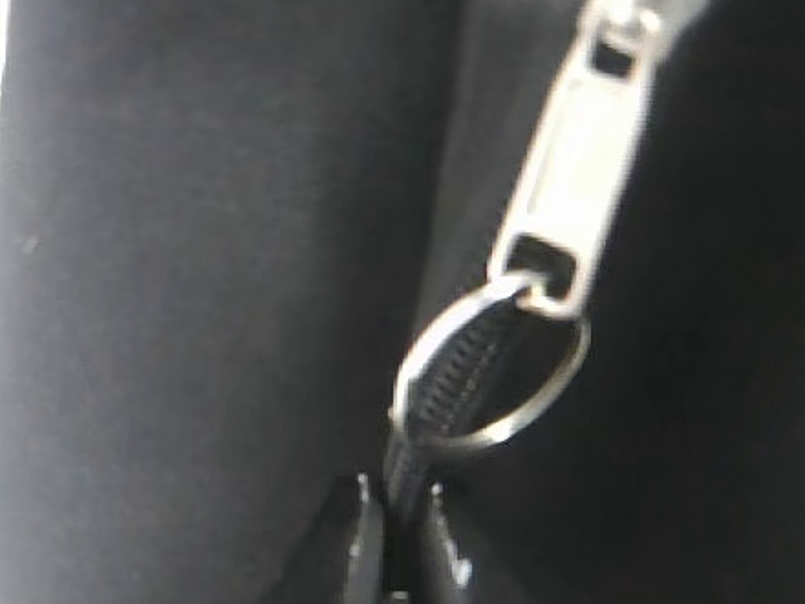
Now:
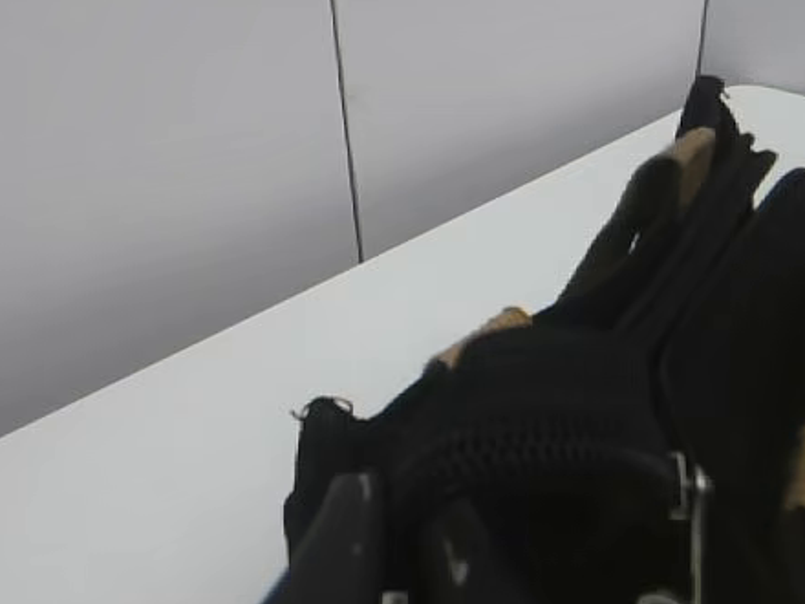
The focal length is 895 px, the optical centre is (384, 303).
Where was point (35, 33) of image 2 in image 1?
out of view
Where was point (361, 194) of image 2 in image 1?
out of view
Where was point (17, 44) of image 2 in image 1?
out of view
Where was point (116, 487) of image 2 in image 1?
out of view
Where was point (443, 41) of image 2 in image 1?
out of view
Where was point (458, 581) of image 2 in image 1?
on the gripper
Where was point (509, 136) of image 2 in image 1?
out of view
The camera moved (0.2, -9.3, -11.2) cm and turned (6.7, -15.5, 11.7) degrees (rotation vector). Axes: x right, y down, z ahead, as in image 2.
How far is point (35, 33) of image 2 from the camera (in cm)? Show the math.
In image 1: out of view, so can't triangulate
Estimated depth ≈ 49.4 cm
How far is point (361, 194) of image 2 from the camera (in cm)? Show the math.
In image 1: out of view, so can't triangulate
Estimated depth ≈ 68.7 cm
